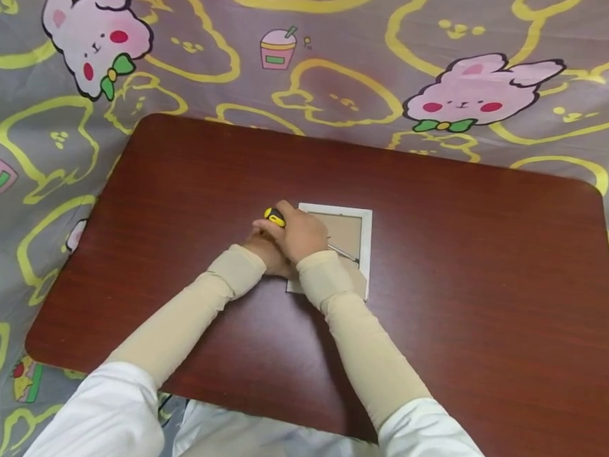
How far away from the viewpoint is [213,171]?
710 mm

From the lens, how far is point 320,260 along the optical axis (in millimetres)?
475

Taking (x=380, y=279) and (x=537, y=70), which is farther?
(x=380, y=279)

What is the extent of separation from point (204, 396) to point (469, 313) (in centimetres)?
47.6

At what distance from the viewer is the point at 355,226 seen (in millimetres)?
637

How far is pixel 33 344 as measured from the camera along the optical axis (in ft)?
1.775

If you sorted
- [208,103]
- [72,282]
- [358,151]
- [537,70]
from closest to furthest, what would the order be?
[537,70], [72,282], [208,103], [358,151]

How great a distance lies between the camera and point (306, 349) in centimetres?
56.4

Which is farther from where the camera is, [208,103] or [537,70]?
[208,103]

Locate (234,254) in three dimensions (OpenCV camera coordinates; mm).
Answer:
(-107, 43, 497)

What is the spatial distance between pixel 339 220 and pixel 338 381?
30.9cm

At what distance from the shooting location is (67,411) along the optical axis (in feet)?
0.981

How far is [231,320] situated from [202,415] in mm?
171

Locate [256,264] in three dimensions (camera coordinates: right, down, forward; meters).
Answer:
(-0.073, 0.060, 0.495)

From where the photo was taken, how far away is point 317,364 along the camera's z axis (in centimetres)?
55.6

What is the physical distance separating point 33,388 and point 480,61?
3.051ft

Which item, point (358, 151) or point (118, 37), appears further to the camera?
point (358, 151)

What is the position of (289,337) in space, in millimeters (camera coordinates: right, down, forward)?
(-27, 208, 568)

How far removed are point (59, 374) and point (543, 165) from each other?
107.3 centimetres

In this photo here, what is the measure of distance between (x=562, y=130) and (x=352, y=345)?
1.752 feet

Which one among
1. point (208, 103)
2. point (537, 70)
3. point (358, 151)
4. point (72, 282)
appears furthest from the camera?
point (358, 151)

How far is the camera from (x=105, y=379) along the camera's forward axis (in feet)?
1.095

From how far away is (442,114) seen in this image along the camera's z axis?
0.581 m
